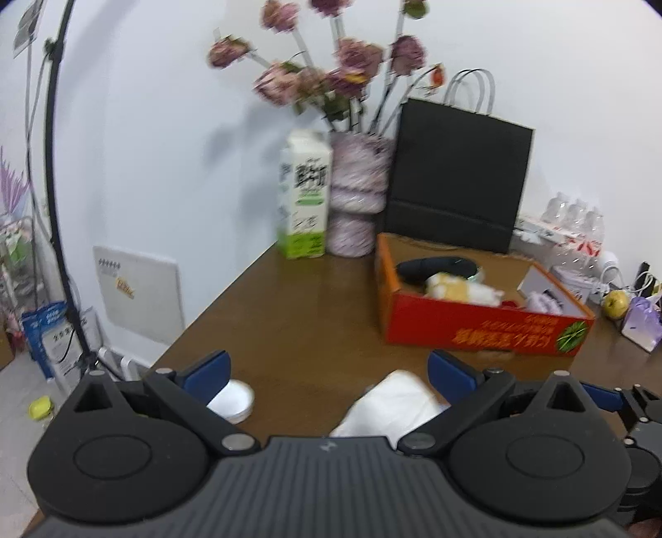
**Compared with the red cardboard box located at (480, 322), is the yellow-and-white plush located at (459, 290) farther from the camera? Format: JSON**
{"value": true}

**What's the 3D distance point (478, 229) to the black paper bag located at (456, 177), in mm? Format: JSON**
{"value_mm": 108}

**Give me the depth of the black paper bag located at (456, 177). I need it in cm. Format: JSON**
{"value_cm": 52.1}

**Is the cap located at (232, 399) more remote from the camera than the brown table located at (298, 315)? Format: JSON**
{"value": false}

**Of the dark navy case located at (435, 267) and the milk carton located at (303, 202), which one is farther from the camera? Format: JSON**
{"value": "milk carton"}

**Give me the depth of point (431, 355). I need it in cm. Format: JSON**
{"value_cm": 13.7}

